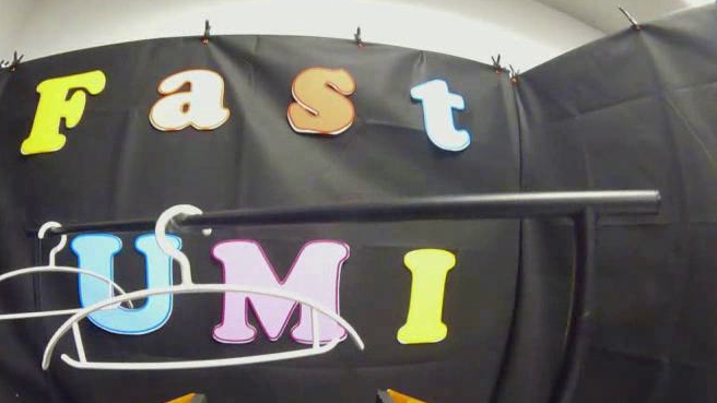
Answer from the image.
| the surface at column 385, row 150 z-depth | 100.9 cm |
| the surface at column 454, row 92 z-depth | 114.0 cm |
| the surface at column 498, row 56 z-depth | 130.8 cm |
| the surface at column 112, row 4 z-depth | 101.0 cm |
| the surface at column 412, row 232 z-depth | 97.9 cm |
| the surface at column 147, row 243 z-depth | 79.0 cm |
